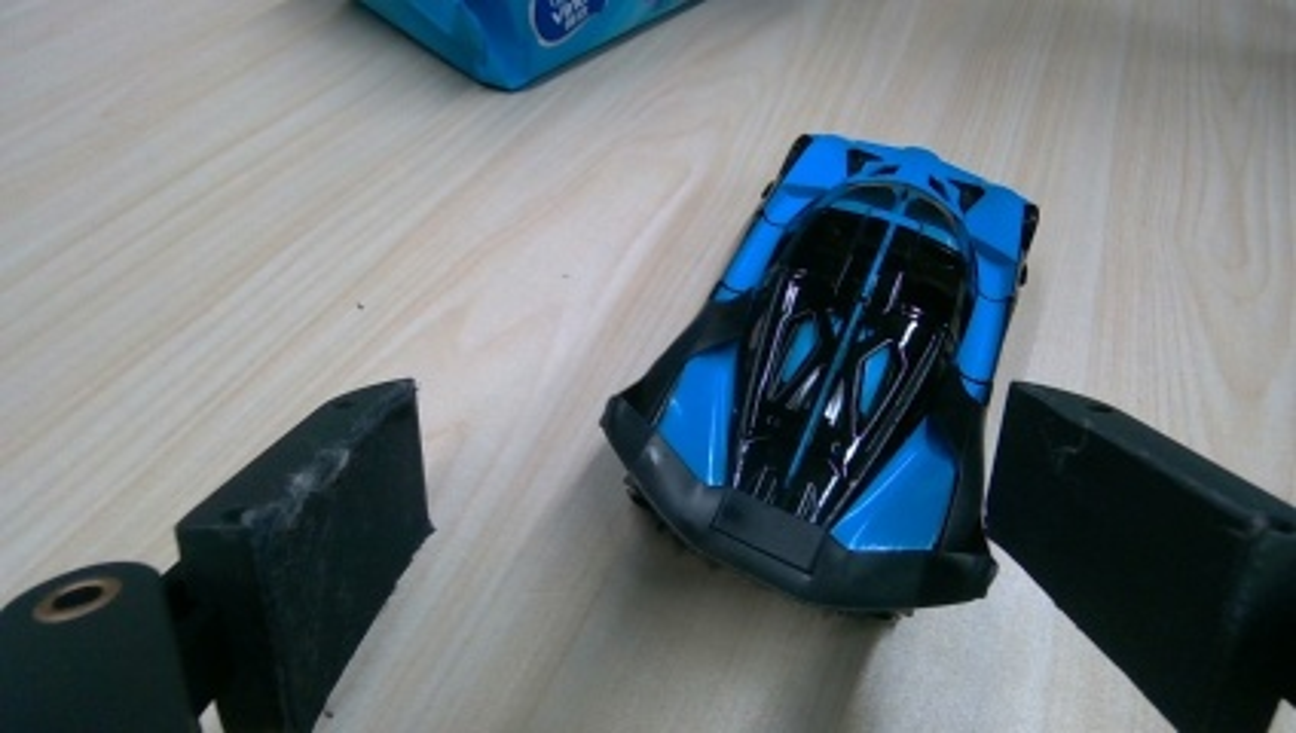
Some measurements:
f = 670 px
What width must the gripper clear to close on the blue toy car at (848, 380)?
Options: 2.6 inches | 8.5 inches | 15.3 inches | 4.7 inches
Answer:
2.6 inches
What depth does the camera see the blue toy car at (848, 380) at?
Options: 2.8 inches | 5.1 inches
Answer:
5.1 inches
